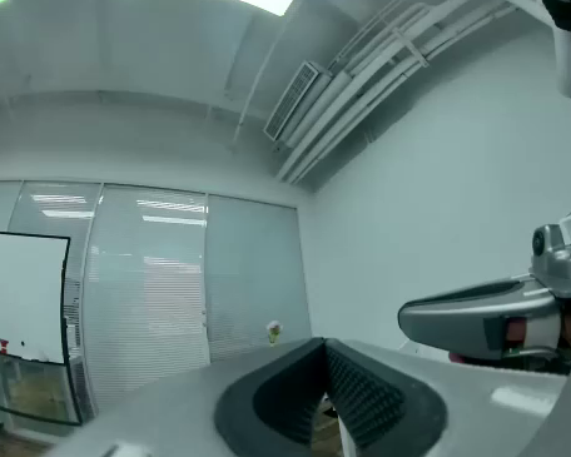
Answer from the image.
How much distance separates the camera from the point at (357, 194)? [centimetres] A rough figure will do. Looks like 184cm.
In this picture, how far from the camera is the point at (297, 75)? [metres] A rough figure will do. I'd say 1.42m.
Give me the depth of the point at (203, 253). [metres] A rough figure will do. The point at (203, 253) sits about 1.77m away.
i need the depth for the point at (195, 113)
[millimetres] About 2293mm.
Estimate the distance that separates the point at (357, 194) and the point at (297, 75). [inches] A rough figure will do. Somewhere around 50in.
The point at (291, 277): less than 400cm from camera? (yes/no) Yes
